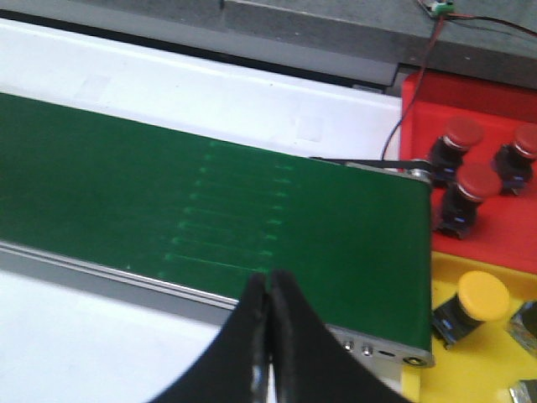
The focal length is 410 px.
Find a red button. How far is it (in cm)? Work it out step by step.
Position in the image: (463, 130)
Opposite edges: (449, 119), (477, 143)
Size in pixels = sqrt((477 - 449)**2 + (143 - 119)**2) = 37 px
Physical size ~ 3.5 cm
Depth = focal length * physical size / size in pixels = 410 * 3.5 / 37 = 38.8 cm
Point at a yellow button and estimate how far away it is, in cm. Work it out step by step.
Position in the image: (483, 295)
Opposite edges: (458, 295), (508, 295)
Size in pixels = 508 - 458 = 50 px
Physical size ~ 3.5 cm
Depth = focal length * physical size / size in pixels = 410 * 3.5 / 50 = 28.7 cm
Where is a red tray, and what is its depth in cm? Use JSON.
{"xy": [502, 238], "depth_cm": 41.7}
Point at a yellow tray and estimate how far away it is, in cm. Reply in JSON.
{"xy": [474, 373], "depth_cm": 34.3}
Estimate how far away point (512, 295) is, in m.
0.38
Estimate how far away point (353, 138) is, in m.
0.49
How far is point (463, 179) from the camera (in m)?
0.36
